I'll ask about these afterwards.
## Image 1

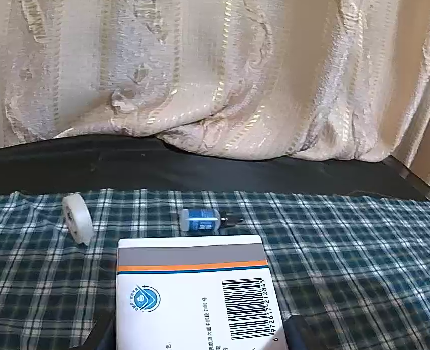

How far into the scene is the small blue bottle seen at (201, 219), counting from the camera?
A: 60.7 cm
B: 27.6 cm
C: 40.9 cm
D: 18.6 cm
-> B
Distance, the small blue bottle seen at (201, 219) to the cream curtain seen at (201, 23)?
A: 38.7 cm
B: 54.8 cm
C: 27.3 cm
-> C
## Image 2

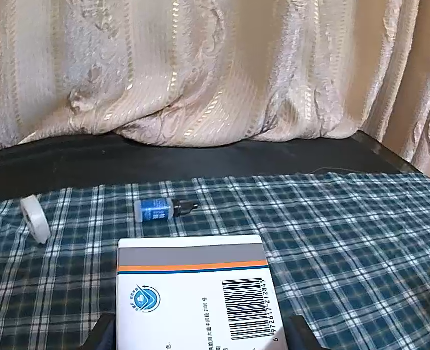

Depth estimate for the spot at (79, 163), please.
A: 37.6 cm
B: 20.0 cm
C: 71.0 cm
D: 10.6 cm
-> A
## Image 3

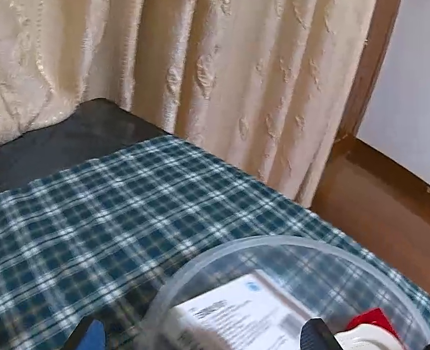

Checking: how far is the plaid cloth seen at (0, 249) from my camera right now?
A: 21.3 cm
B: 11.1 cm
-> A
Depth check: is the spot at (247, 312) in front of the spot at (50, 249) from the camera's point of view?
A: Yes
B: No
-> A
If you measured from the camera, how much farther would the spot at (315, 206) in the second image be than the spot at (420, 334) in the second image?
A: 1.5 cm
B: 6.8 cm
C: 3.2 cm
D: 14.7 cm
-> D
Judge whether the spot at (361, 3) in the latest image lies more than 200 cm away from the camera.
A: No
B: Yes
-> A
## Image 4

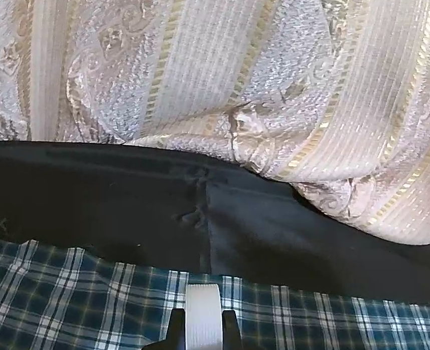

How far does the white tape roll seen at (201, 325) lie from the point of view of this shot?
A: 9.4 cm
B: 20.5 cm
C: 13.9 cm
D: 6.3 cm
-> A
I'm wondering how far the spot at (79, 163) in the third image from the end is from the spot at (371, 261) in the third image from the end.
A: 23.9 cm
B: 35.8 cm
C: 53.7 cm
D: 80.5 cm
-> B
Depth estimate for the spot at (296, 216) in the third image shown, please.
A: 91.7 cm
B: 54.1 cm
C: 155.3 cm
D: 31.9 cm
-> D
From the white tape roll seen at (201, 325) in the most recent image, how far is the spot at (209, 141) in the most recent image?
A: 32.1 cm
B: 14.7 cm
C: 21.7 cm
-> C
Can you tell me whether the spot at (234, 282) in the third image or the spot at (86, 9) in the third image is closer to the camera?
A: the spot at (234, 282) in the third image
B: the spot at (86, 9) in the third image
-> A
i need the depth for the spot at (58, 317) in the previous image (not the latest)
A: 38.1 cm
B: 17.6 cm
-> B
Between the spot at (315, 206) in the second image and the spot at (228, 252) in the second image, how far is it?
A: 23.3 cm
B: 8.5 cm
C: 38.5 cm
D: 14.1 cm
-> A
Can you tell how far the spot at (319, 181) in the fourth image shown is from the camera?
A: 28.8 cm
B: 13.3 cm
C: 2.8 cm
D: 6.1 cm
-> A
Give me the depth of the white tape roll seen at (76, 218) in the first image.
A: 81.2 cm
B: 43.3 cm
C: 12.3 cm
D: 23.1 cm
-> D
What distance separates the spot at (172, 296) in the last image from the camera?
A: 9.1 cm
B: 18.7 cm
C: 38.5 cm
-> B
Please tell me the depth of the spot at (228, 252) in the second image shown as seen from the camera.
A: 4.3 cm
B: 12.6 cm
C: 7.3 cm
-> B
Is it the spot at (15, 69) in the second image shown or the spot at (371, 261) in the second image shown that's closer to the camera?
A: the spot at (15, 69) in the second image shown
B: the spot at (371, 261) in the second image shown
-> B
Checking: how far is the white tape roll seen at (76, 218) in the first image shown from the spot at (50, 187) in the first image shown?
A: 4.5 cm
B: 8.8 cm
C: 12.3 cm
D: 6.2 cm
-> C
